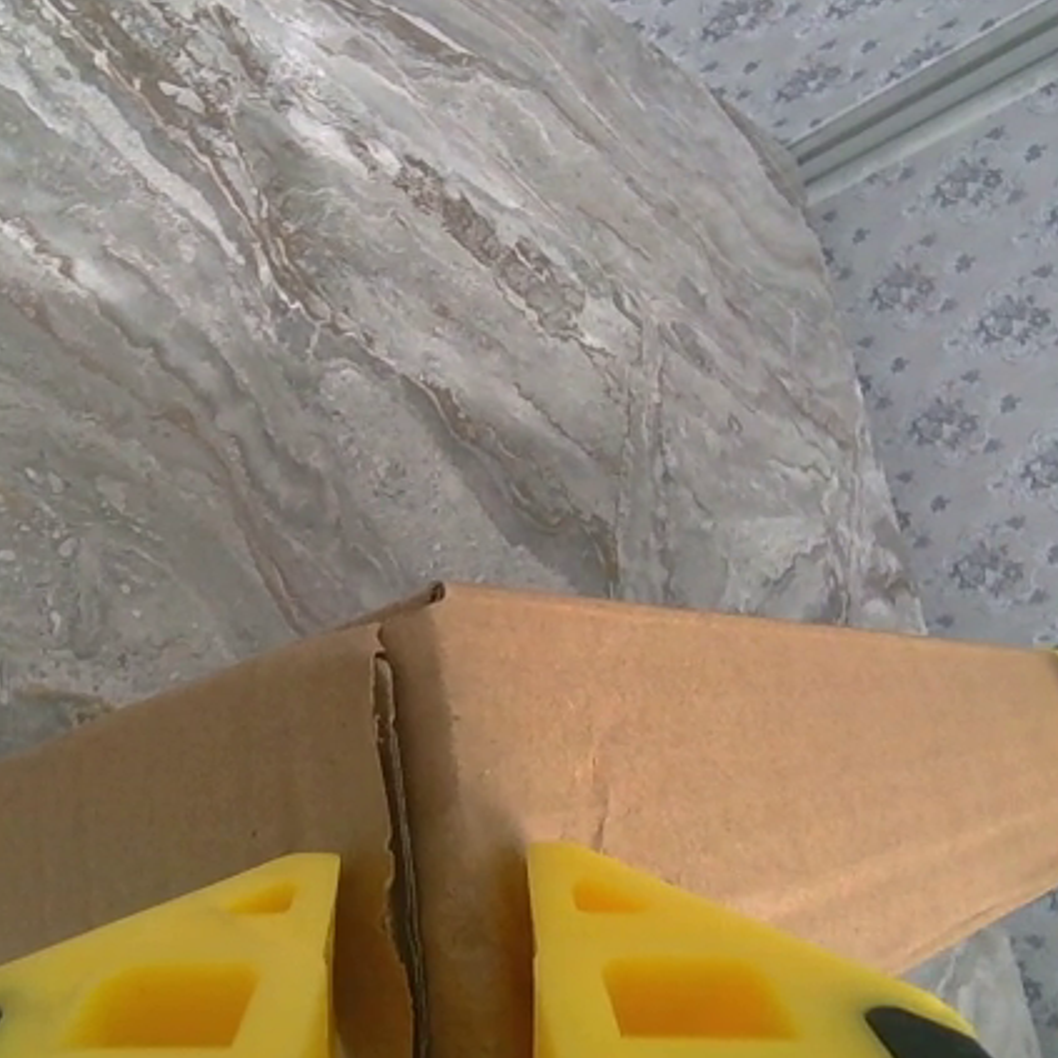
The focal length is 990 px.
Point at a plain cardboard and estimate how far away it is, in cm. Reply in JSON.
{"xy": [876, 794], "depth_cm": 15.6}
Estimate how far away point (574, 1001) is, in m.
0.063
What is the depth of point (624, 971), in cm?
6.9
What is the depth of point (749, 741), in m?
0.132
